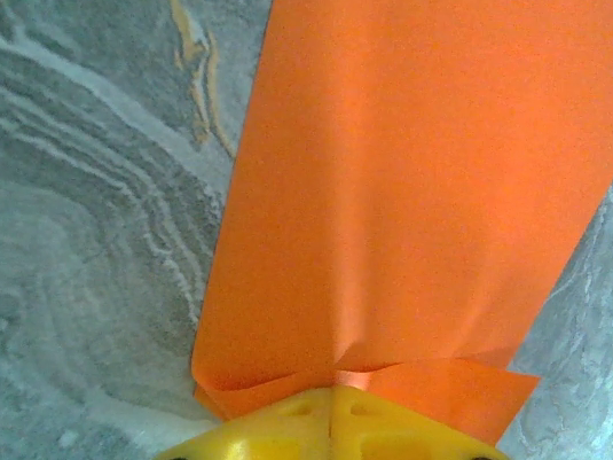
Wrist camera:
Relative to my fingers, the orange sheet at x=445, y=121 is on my right.
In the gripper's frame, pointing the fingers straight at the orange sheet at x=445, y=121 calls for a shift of 2cm right and 6cm up.
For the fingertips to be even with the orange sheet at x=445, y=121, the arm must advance 1cm.
